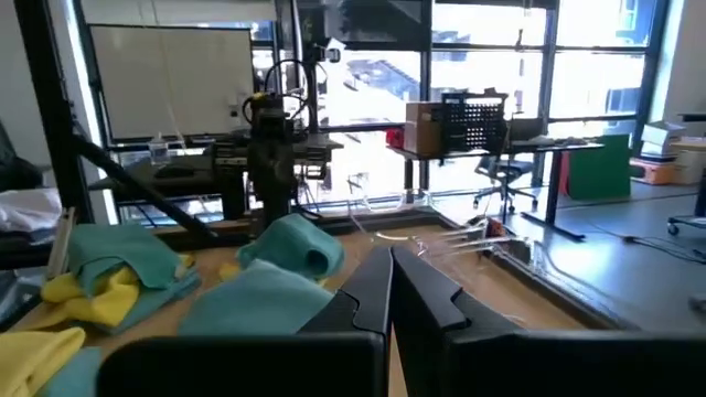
Input: What would it take, sideways and vertically, for the arm to point at the yellow towel at (35, 352), in meters?
Output: I'd say 0.285 meters left and 0.171 meters down.
Input: Looking at this frame, how far are the fingertips from the blue towel at (295, 246), in meters?
Output: Roughly 0.434 meters.
Input: tcp to the yellow towel at (35, 352) along the approach axis, how far
I need it in meters.
Output: Approximately 0.140 meters.
